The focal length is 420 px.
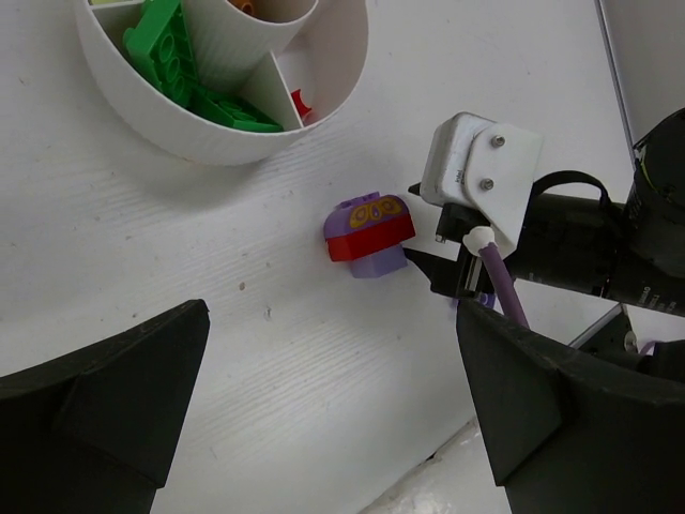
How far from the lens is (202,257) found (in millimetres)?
283

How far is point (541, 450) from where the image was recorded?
3.40 inches

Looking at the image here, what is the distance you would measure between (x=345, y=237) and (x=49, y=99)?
7.83 inches

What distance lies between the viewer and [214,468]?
28.2 cm

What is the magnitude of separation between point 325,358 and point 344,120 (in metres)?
0.192

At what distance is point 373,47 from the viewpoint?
0.361 metres

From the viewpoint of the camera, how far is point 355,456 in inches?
13.28

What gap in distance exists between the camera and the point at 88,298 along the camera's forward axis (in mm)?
248

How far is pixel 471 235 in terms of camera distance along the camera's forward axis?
191 mm

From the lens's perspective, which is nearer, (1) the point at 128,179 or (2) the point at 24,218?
(2) the point at 24,218

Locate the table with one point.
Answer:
(214, 321)

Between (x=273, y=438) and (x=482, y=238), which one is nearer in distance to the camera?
(x=482, y=238)

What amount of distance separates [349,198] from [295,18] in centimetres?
15.1

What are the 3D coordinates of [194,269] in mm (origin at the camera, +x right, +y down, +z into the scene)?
(-101, 4, 280)

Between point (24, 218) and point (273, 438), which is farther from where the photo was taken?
point (273, 438)

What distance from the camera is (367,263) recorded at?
12.63 inches

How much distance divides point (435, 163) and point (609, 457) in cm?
15.5

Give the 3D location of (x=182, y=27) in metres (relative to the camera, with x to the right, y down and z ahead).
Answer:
(-0.076, -0.110, 0.193)
